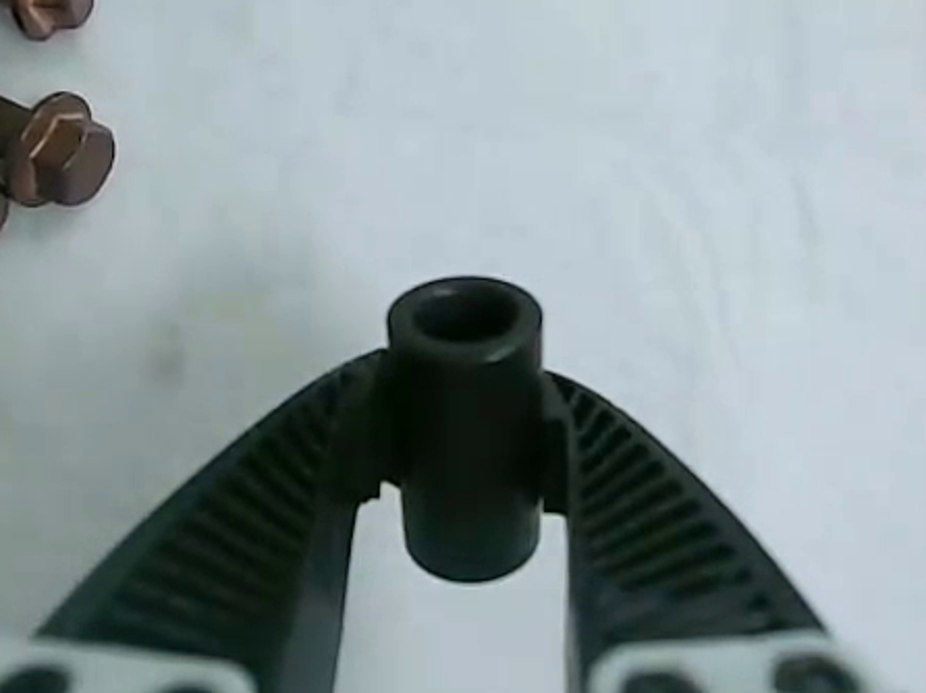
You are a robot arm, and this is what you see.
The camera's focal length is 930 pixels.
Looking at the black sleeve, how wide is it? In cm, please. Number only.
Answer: 2.1
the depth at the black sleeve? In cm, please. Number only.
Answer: 11.8
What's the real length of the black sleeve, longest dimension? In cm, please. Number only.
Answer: 4.2
